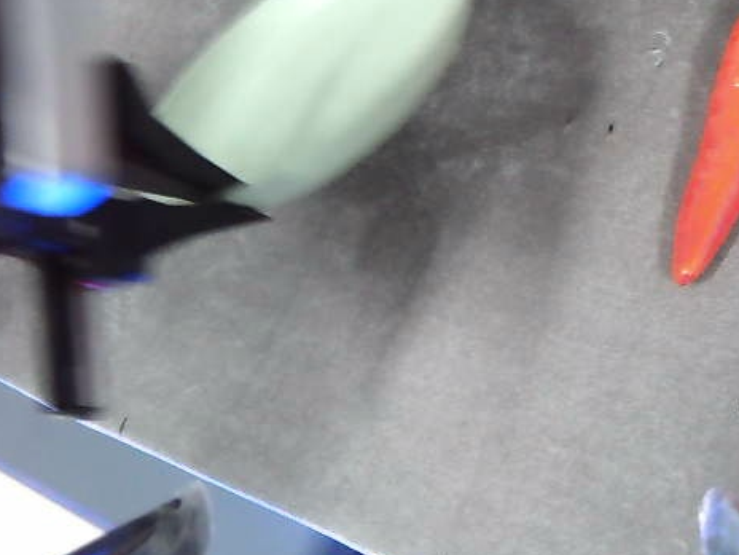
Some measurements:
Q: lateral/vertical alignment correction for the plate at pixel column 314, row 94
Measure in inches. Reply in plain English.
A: Move the gripper 2.5 inches left and 2.8 inches up.
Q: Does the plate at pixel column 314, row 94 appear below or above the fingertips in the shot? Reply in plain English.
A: In the shot, the plate at pixel column 314, row 94 is above the fingertips.
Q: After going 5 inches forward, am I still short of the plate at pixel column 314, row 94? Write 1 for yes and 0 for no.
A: 1
